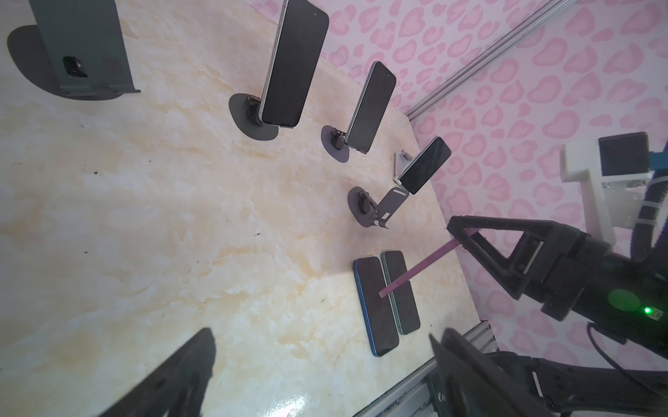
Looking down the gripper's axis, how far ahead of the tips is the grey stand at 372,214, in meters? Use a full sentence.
The grey stand at 372,214 lies ahead of the gripper tips, along the gripper axis, by 0.320 m.
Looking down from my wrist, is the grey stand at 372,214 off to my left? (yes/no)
no
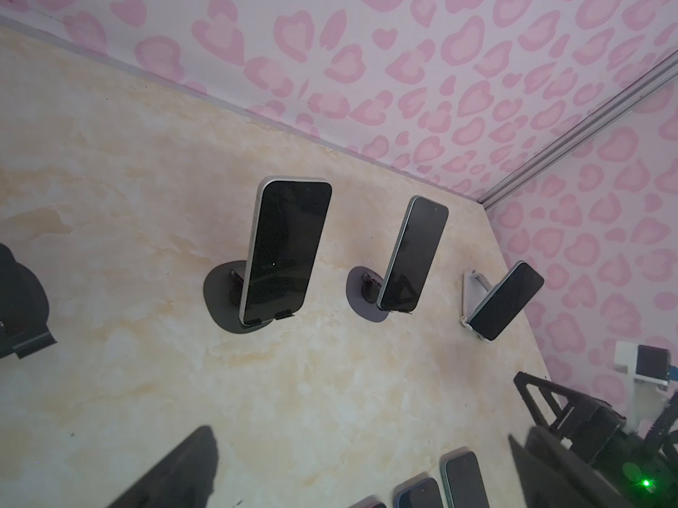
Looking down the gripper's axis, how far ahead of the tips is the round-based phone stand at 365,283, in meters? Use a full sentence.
The round-based phone stand at 365,283 lies ahead of the gripper tips, along the gripper axis, by 0.363 m.
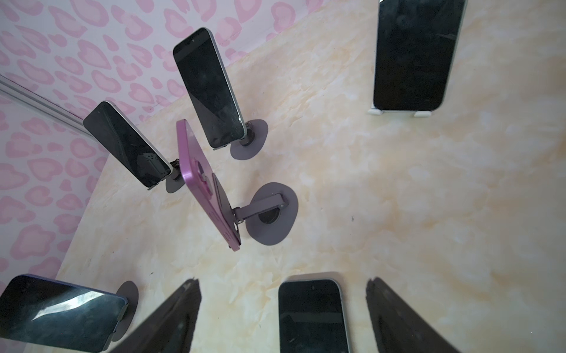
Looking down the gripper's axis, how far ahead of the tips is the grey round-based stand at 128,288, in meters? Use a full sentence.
The grey round-based stand at 128,288 lies ahead of the gripper tips, along the gripper axis, by 0.180 m.
